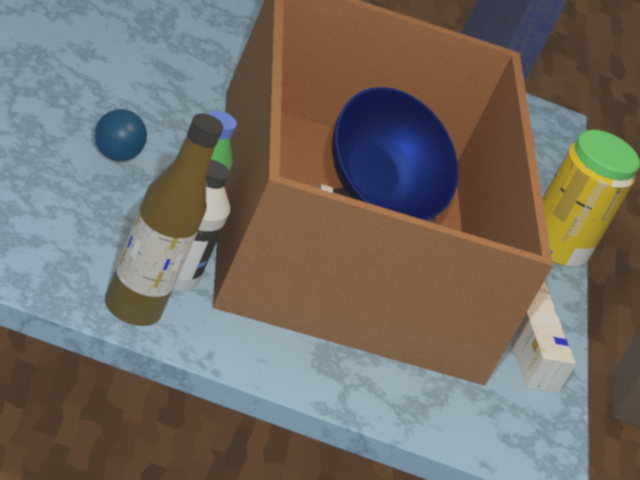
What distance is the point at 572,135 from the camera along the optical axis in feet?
8.279

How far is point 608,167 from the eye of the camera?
219.4cm

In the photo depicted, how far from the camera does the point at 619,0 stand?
4843mm

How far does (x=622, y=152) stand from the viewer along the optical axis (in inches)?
87.80

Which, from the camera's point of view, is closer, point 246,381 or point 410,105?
point 246,381

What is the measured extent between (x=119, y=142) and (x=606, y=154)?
1.807 feet

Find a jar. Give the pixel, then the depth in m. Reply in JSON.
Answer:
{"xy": [587, 195], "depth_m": 2.214}

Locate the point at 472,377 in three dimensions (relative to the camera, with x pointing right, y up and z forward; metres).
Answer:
(0.159, -0.143, 2.044)

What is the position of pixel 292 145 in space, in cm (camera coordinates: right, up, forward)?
(-3.2, 10.9, 226.3)

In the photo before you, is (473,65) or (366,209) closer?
(366,209)

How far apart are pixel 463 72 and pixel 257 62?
0.873 feet

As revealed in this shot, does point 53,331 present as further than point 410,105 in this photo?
No

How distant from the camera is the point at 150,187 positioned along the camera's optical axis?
1857mm

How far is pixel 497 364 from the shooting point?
2.088 meters

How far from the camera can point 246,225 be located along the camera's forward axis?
193.6 centimetres

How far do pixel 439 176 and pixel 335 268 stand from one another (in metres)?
0.255

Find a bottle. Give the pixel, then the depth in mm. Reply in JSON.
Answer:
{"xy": [164, 229], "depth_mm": 1851}

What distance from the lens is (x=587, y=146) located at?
2212 mm

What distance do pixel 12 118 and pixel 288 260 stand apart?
372mm
